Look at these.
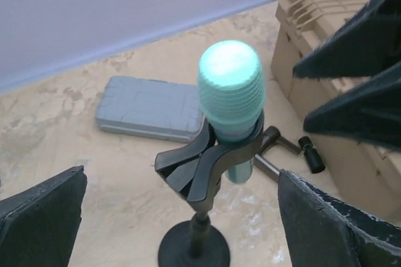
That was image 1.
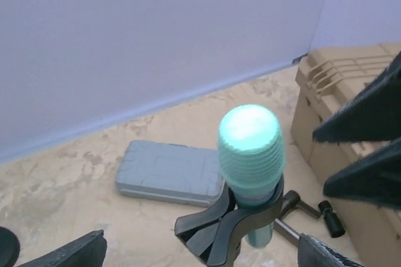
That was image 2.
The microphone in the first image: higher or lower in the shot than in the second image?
higher

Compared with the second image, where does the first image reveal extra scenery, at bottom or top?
bottom

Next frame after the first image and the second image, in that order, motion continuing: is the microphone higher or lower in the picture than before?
lower

